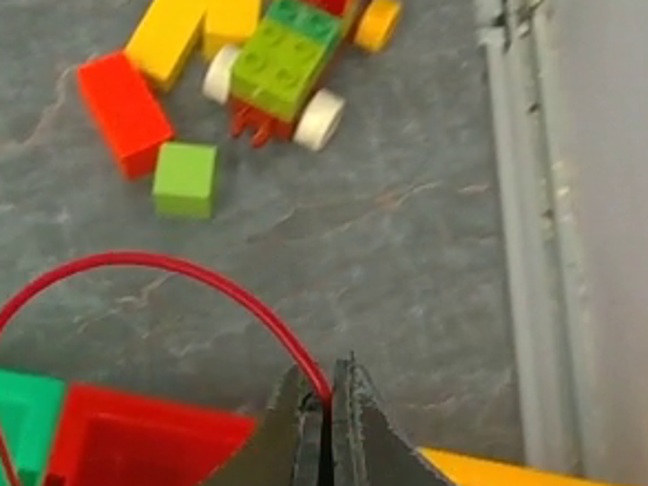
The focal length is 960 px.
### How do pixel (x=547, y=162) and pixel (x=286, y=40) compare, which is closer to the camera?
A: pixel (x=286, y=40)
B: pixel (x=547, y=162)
A: pixel (x=286, y=40)

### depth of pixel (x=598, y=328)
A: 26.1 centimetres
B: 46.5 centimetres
B: 46.5 centimetres

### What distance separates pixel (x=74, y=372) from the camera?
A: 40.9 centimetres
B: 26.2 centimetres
A: 40.9 centimetres

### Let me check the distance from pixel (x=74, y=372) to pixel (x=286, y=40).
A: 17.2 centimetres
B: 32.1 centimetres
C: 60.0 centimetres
A: 17.2 centimetres

